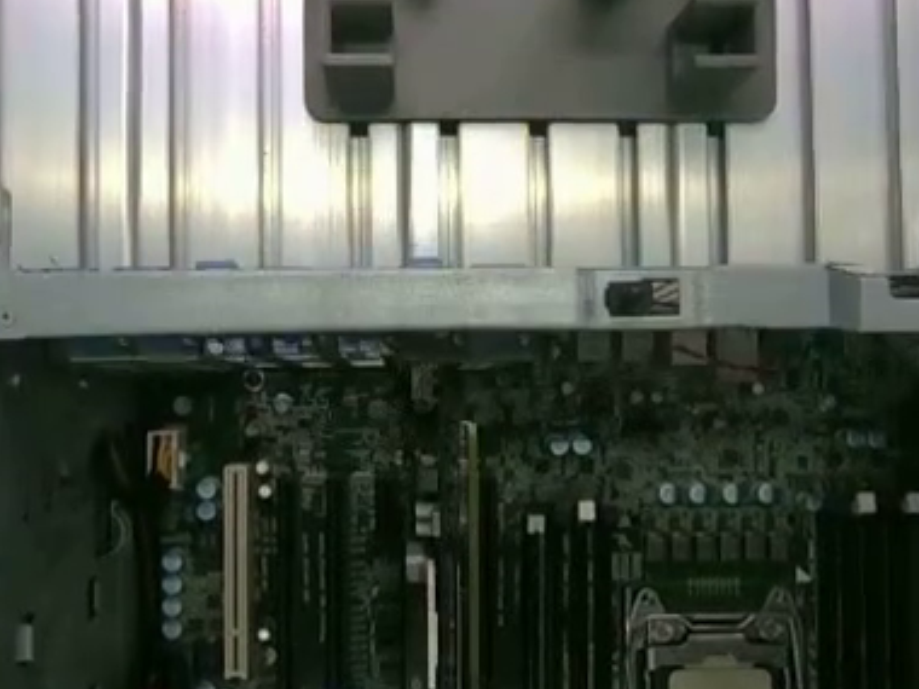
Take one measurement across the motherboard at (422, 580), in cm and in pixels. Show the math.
Actual size ≈ 27.3 cm
Edges: (160, 586), (820, 573)
Apparent size = √((820 - 160)² + (586 - 573)²) = 660 px
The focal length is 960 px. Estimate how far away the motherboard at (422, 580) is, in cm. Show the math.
Distance from the camera = focal length · actual size / apparent size = 960 · 27.3 / 660 = 39.7 cm
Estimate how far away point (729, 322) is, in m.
0.251
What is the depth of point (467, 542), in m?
0.396
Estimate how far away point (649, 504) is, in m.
0.400
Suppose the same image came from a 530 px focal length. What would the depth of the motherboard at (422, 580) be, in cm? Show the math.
Distance from the camera = focal length · actual size / apparent size = 530 · 27.3 / 660 = 21.9 cm
